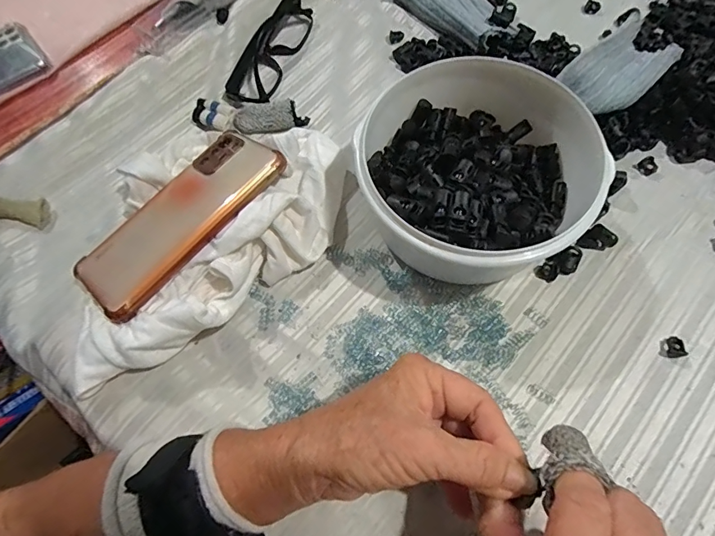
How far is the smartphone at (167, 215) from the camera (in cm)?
31.7
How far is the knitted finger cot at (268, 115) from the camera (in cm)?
38.2
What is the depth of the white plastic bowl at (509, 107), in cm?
31.2
